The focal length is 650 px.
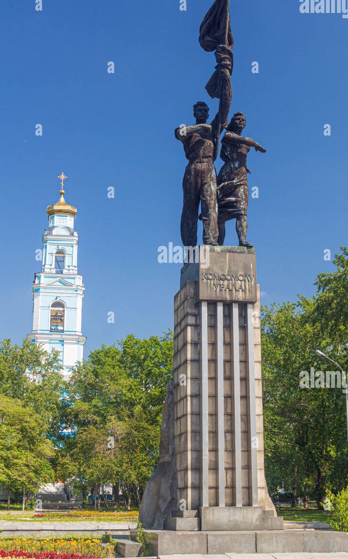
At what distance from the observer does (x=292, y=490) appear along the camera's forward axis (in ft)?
171

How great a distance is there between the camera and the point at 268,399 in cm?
4140

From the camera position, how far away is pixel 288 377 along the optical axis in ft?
132

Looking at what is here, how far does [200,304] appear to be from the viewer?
550 inches

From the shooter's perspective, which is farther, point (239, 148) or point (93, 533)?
point (93, 533)

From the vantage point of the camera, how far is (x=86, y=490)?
43755 mm

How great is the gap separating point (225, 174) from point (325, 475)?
33.2 metres

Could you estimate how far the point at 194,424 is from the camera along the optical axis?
13401 mm

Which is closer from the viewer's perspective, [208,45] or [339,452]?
[208,45]

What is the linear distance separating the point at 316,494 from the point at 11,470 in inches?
802

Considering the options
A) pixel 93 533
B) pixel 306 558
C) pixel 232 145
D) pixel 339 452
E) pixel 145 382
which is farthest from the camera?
pixel 145 382

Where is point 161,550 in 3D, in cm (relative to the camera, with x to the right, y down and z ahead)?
(-23, 495, 1181)

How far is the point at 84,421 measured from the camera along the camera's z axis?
4609cm

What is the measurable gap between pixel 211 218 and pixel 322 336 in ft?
72.7

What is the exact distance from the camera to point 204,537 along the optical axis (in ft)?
39.5

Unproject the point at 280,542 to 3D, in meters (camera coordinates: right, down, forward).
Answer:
(2.01, 4.98, 12.21)

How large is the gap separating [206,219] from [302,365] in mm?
23947

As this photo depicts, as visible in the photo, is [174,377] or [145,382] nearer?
[174,377]

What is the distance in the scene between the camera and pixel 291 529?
12894 millimetres

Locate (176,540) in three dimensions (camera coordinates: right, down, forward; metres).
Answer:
(0.04, 4.81, 11.91)

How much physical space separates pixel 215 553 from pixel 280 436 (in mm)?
29099

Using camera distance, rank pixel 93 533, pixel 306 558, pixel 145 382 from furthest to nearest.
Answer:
pixel 145 382 > pixel 93 533 > pixel 306 558

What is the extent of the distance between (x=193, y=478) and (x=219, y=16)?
11004mm
